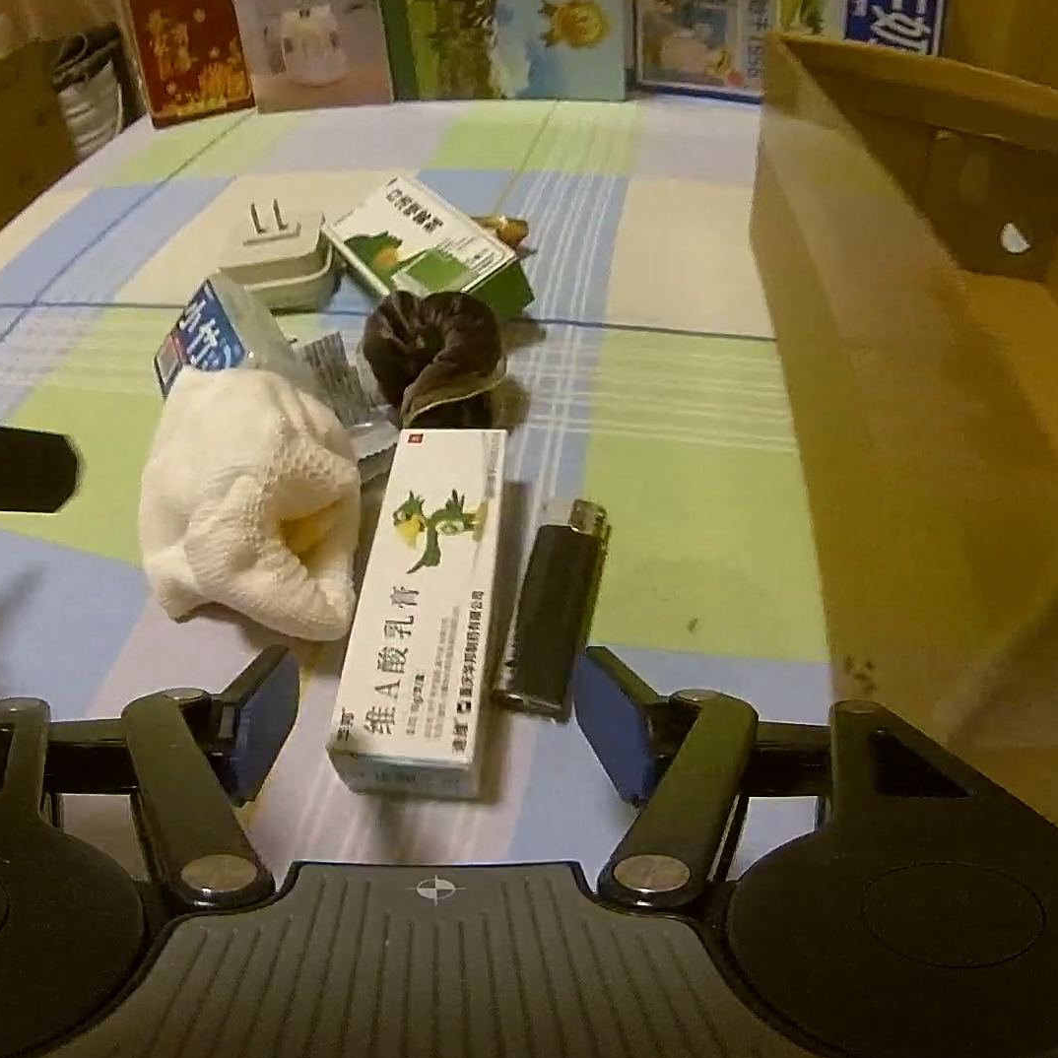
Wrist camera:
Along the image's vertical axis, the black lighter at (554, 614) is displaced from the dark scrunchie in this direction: down.
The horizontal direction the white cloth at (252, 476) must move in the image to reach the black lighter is right.
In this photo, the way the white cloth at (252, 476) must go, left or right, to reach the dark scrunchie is right.
